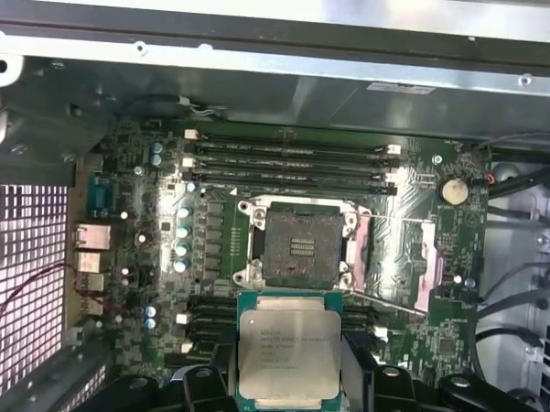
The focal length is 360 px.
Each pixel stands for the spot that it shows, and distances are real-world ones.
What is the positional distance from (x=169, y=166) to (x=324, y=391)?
193 mm

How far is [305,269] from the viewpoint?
11.05 inches

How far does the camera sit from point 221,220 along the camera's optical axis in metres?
0.275

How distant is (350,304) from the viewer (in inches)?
11.26

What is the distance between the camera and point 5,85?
12.7 centimetres

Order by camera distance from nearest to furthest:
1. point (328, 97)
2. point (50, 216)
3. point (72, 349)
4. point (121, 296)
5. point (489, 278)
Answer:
point (328, 97) → point (50, 216) → point (72, 349) → point (121, 296) → point (489, 278)

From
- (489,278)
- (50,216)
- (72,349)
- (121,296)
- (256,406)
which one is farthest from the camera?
(489,278)

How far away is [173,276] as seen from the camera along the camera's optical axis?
28.0cm

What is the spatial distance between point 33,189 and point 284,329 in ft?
0.532

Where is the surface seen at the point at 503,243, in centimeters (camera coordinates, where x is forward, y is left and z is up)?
(30.2, -19.0, -3.1)

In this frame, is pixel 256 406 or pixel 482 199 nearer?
pixel 256 406

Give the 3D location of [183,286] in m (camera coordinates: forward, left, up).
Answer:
(0.281, 0.071, -0.062)

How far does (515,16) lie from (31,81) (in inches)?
13.87

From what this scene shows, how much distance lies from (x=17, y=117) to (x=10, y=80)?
2.4cm

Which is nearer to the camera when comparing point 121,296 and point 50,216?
point 50,216

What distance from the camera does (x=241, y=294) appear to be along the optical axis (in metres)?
0.153

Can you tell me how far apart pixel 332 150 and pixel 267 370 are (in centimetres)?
17.4

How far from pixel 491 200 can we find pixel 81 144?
1.015 feet

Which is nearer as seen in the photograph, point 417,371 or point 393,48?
point 393,48

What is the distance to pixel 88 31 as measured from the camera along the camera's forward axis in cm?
12.5

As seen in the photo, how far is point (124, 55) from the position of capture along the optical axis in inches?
4.97

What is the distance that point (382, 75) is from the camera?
13.0 cm

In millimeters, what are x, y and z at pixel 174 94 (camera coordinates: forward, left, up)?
(221, 62, 68)
